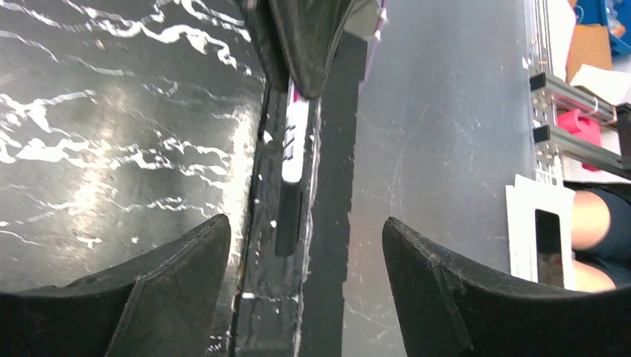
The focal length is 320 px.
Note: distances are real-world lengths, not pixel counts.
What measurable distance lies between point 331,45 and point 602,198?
2.720ft

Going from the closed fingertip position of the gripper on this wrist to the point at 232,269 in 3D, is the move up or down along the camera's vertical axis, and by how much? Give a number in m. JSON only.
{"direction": "down", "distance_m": 0.070}

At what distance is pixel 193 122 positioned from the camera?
32.6cm

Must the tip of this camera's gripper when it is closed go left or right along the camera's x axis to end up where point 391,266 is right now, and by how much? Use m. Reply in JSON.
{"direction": "right", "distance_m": 0.036}

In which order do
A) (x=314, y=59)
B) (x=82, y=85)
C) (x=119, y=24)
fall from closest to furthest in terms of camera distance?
1. (x=314, y=59)
2. (x=82, y=85)
3. (x=119, y=24)

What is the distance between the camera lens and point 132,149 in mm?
297

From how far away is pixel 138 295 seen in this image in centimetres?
7.0

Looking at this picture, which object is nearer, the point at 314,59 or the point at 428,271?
the point at 428,271

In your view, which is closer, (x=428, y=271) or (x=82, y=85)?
(x=428, y=271)

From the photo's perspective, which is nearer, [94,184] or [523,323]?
[523,323]

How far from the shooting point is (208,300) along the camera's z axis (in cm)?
11.8

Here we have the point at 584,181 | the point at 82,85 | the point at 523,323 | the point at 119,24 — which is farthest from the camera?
the point at 584,181

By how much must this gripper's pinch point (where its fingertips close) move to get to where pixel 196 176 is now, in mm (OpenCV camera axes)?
(-109, -23, 169)

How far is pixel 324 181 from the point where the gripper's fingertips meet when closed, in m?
0.23

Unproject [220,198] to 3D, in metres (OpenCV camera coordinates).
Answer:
(-0.090, 0.017, 0.325)

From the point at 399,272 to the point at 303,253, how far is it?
0.792ft

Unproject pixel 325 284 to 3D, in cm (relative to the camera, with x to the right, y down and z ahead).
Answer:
(1.8, 11.4, 35.8)

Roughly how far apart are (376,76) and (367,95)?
3.5cm

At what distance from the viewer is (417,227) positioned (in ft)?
1.41

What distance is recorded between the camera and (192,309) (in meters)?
0.10

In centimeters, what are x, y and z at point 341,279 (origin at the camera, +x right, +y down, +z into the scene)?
(3.6, 11.2, 36.8)

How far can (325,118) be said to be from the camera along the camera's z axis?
1.296 feet

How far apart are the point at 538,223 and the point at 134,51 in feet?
2.08

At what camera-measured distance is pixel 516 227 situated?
517 mm

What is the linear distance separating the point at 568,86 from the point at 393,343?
0.61m

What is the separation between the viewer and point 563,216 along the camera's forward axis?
56.7 centimetres

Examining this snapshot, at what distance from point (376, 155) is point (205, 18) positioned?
25.7 centimetres
